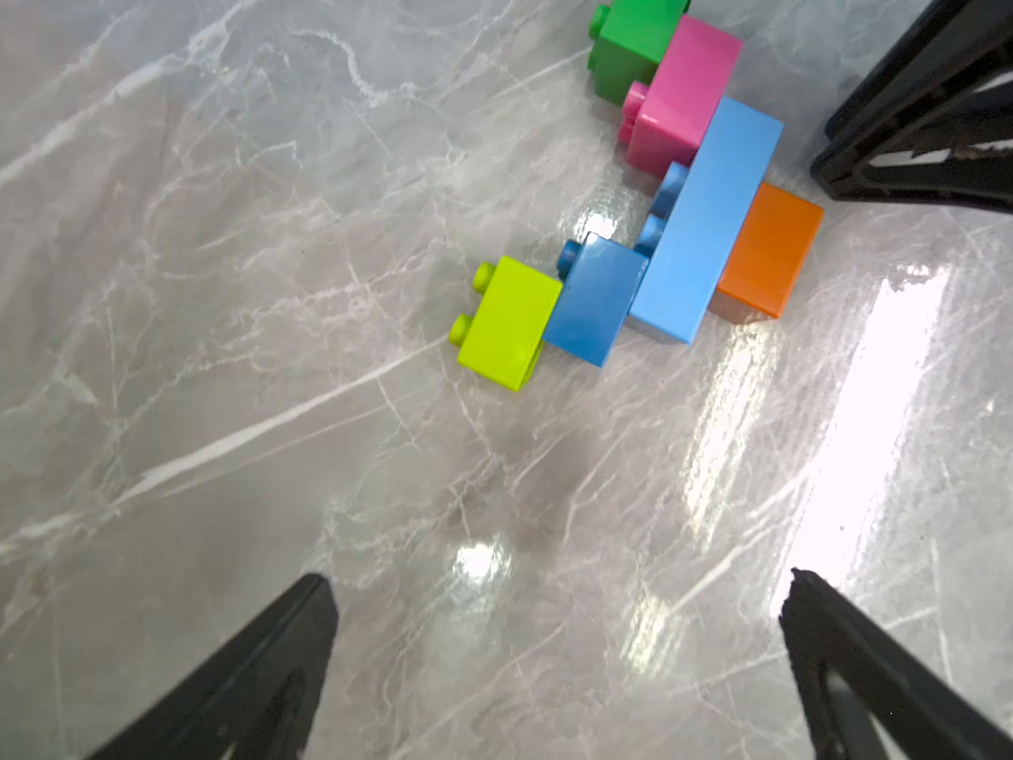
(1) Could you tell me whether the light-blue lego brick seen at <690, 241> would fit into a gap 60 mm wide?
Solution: yes
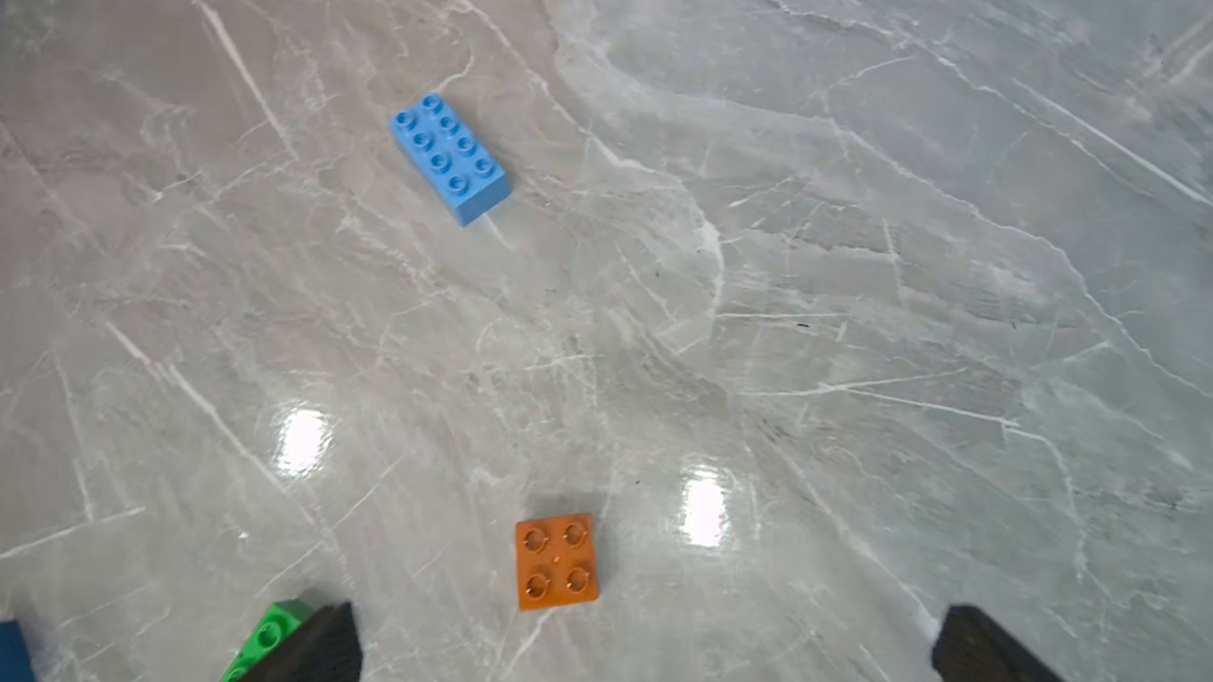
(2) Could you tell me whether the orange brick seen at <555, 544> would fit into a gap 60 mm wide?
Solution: yes
